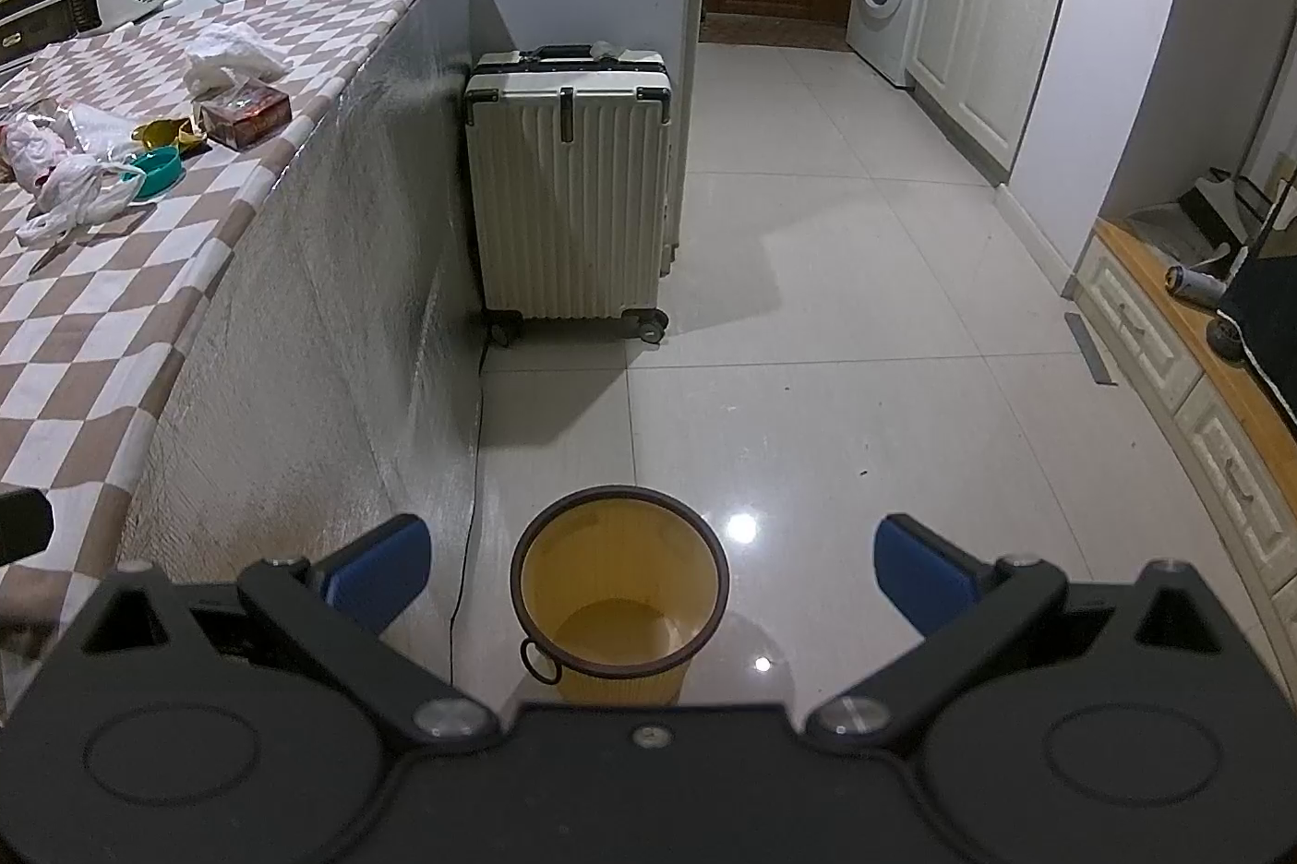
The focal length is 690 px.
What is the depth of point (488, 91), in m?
1.048
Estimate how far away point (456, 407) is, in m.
1.033
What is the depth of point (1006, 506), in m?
1.144
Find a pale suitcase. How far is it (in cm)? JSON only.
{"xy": [569, 132], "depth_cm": 109.7}
